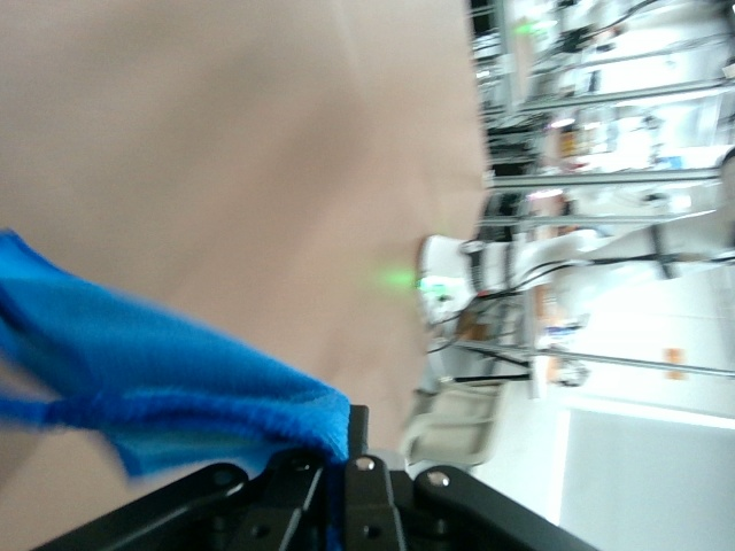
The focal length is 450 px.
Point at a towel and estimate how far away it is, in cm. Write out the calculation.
Location: (177, 393)
Opposite edges: (119, 455), (185, 320)
Span in the image = √((185 − 119)² + (455 − 320)²) = 150 px
Actual span ≈ 7.0 cm
Depth = focal length × actual span / span in the image = 450 × 7.0 / 150 = 21.0 cm
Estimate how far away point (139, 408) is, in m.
0.19
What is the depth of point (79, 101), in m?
0.36
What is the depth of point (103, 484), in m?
0.39
